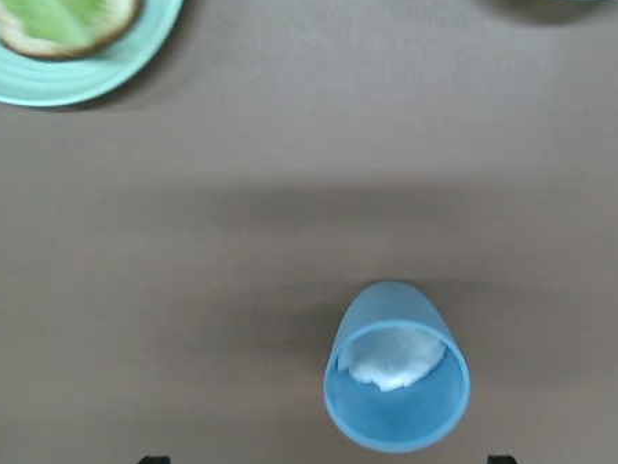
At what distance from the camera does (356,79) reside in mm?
345

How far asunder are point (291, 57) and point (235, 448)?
29.3 cm

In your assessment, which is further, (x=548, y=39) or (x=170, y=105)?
(x=170, y=105)

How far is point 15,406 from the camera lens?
428 millimetres

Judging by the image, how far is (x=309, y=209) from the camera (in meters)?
0.37

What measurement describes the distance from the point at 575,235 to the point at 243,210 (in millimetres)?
230

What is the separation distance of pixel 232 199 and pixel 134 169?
0.07 m

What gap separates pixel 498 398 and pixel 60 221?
342 mm

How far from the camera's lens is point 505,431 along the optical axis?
393mm

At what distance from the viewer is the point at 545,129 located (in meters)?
0.34

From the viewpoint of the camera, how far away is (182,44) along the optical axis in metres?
0.35

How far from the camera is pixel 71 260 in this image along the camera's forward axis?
15.52 inches

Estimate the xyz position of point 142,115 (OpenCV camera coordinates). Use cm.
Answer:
(-10.7, -7.5, 36.5)

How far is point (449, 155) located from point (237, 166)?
14.0 cm

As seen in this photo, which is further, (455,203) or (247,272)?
(247,272)

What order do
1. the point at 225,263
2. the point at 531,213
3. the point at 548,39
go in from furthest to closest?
the point at 225,263
the point at 531,213
the point at 548,39

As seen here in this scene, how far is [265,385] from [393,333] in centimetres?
11.7

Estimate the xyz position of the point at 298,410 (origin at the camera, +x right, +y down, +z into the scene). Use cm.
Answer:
(-0.8, 13.7, 40.6)

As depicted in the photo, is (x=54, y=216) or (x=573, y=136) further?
(x=54, y=216)

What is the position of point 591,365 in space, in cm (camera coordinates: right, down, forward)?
(21.0, 9.9, 37.4)

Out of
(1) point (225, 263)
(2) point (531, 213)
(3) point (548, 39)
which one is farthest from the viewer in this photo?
(1) point (225, 263)

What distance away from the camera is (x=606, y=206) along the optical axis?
34.6cm

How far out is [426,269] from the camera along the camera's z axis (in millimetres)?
370
